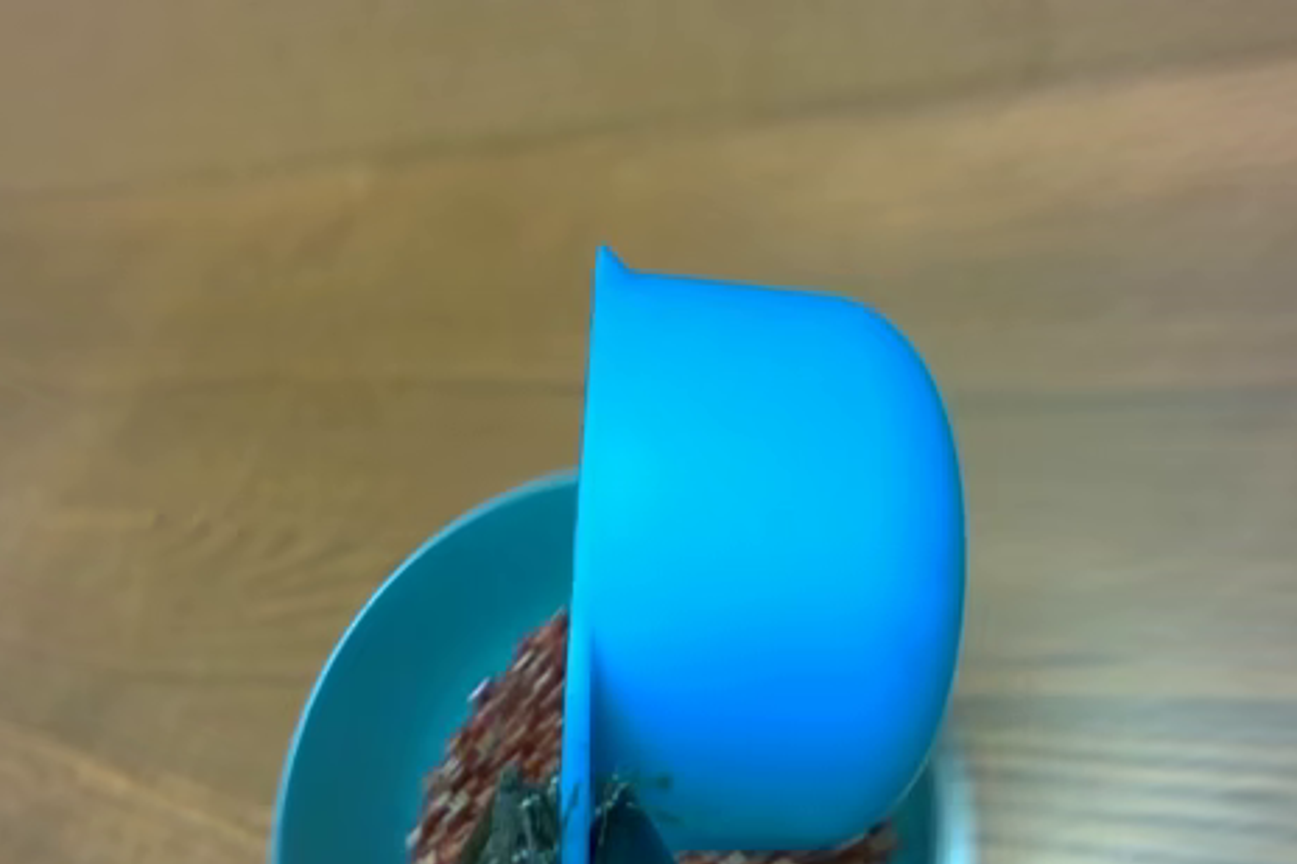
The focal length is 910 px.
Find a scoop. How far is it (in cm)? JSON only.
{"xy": [767, 563], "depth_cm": 9.6}
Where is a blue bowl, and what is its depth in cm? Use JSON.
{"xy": [479, 585], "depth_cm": 27.0}
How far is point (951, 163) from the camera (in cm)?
38.7
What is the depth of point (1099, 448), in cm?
30.4
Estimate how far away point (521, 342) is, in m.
0.436
